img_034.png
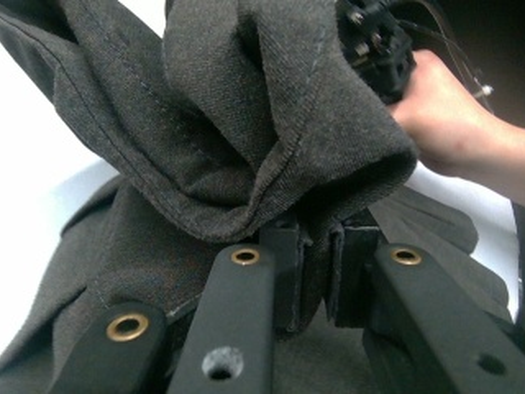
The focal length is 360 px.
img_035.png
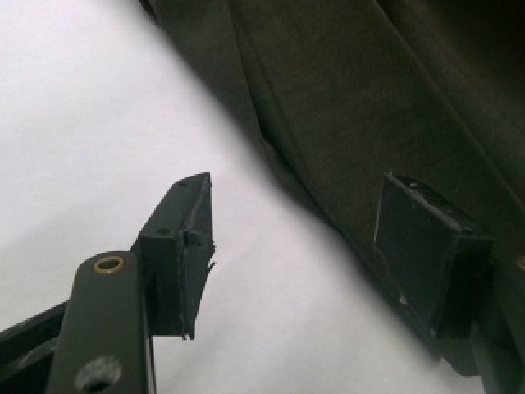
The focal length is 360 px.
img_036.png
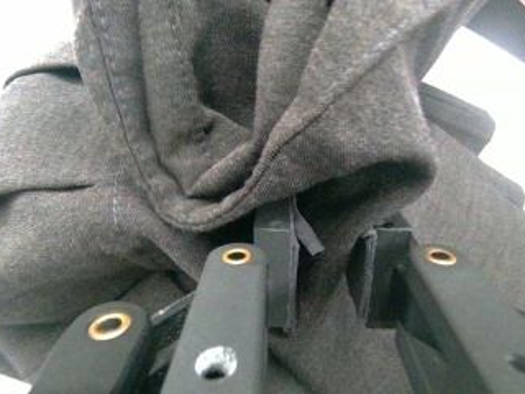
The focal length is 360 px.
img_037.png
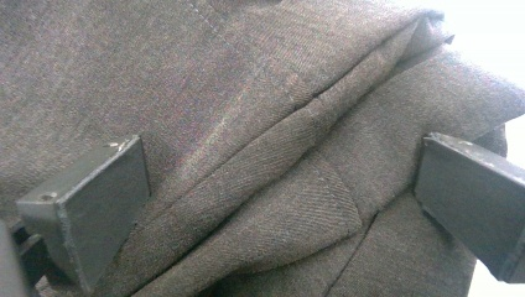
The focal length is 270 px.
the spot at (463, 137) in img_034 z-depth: 250 mm.
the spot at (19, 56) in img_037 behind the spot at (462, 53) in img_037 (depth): 32 mm.
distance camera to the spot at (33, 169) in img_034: 220 mm.
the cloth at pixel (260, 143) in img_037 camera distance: 90 mm.
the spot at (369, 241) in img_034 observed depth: 82 mm.
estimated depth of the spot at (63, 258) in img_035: 139 mm.
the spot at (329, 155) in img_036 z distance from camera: 74 mm.
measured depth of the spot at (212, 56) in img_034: 86 mm.
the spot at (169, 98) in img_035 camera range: 195 mm.
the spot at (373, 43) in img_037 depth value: 93 mm.
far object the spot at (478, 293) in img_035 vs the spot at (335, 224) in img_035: The spot at (335, 224) in img_035.
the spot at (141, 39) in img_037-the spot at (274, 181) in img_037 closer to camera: The spot at (274, 181) in img_037.
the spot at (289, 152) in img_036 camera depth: 76 mm.
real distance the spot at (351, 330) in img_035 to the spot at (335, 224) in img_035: 52 mm.
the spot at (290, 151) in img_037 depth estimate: 90 mm.
